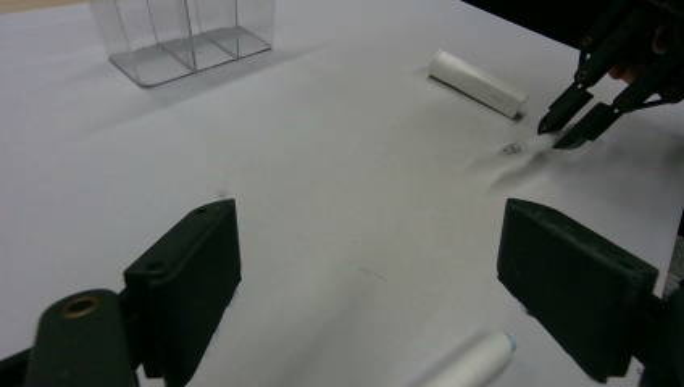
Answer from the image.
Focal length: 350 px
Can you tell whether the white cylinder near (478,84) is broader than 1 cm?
Yes

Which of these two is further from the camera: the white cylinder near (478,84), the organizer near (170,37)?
My answer is the white cylinder.

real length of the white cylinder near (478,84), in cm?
Approximately 8.7 cm.

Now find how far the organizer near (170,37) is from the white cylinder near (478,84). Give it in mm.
About 252 mm apart.

